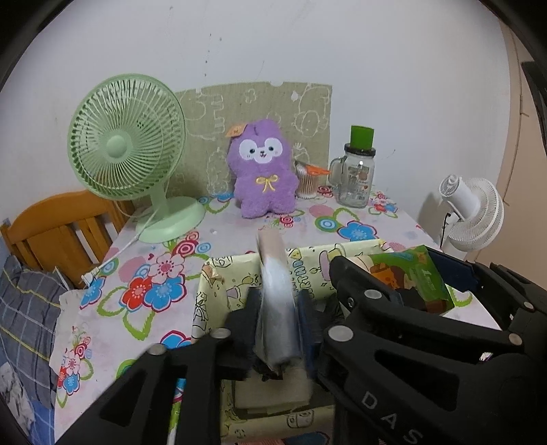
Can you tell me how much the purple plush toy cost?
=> I can't tell what the purple plush toy cost just from looking at it.
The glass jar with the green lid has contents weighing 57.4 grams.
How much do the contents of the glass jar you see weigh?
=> The contents of the glass jar weigh 57.4 grams.
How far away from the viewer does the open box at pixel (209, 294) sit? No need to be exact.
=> 17 centimetres.
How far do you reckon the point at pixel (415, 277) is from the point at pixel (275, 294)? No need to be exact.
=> 8 centimetres.
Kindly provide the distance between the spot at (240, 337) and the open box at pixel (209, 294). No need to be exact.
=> 11 centimetres.
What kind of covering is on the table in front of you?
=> A floral-patterned tablecloth
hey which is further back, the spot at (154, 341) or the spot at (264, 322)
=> The spot at (154, 341).
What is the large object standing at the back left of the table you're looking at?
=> It is a pale green electric fan.
